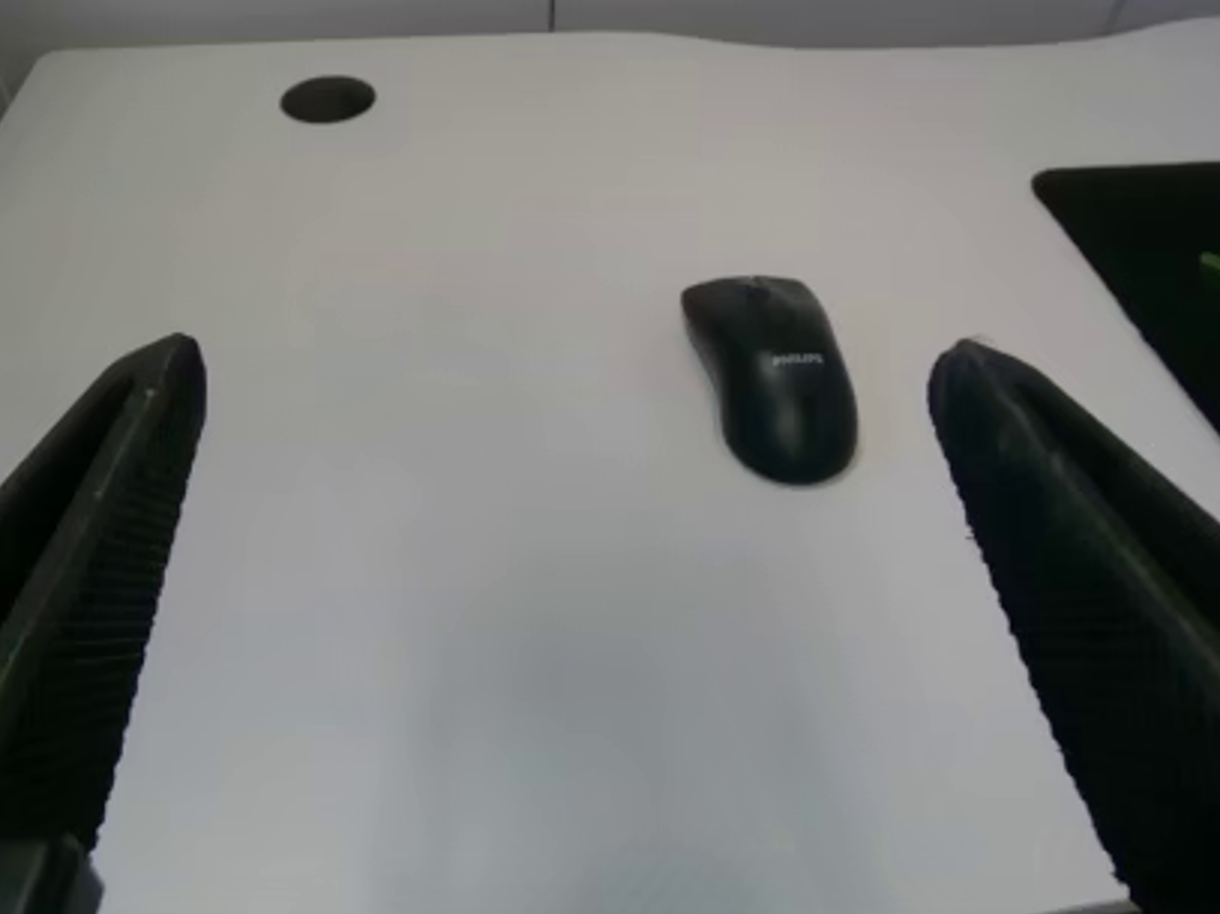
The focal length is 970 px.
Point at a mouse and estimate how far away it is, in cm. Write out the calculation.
Pixel: (771, 376)
Edge pixels: (719, 396), (841, 355)
Span in the image = sqrt((841 - 719)^2 + (396 - 355)^2) = 129 px
Real span: about 5.1 cm
Distance from the camera = focal length * real span / span in the image = 970 * 5.1 / 129 = 38.3 cm
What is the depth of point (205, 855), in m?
0.288
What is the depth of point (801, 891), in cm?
28.0
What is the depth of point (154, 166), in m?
0.554
